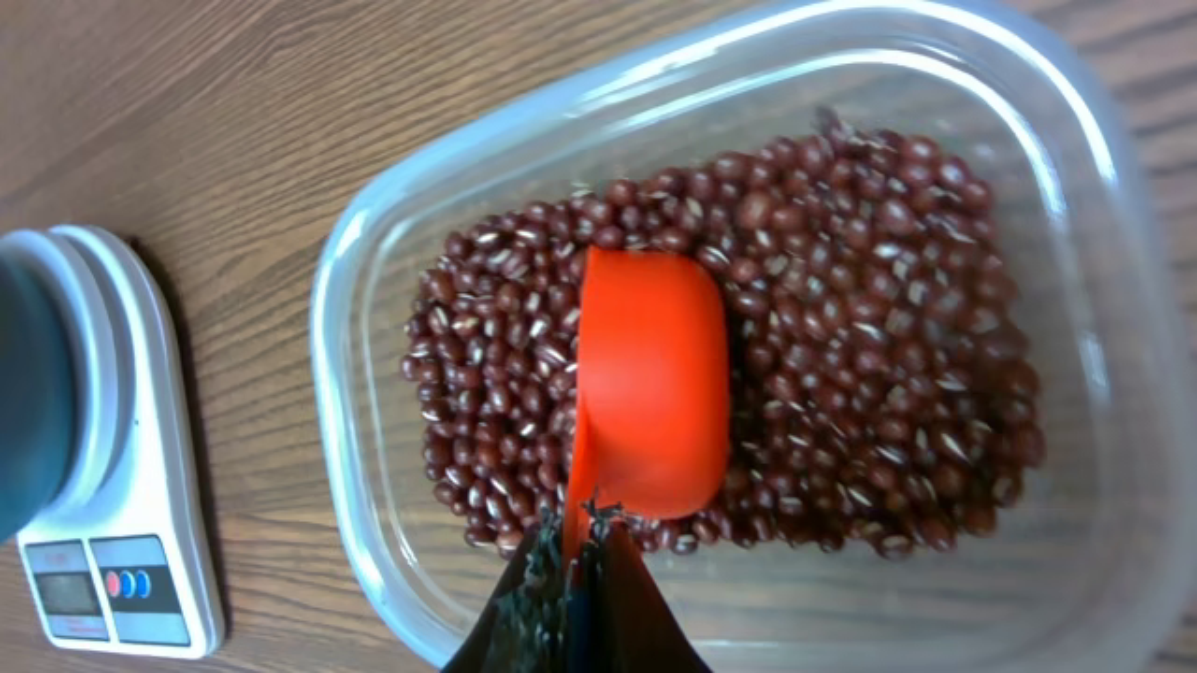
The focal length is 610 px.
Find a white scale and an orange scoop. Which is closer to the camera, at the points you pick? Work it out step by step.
White scale: at (115, 543), depth ≈ 29.4 cm
Orange scoop: at (655, 399), depth ≈ 11.5 cm
Compare the depths: 11.5 < 29.4
Closer to the camera: orange scoop
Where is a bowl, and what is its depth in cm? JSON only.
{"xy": [1057, 597], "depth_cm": 14.0}
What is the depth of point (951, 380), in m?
0.118
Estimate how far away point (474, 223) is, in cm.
14.5
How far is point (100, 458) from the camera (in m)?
0.274
